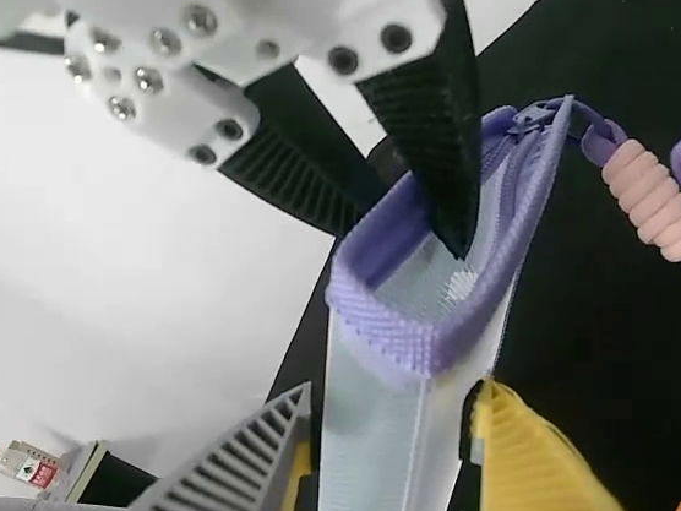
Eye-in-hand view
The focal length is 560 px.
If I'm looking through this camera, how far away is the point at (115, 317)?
approximately 1146 mm
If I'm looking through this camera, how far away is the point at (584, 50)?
approximately 469 mm
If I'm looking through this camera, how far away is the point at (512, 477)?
approximately 98 mm
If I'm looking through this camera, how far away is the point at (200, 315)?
approximately 1133 mm
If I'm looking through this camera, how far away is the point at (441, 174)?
approximately 126 mm
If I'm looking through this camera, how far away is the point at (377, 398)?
approximately 120 mm
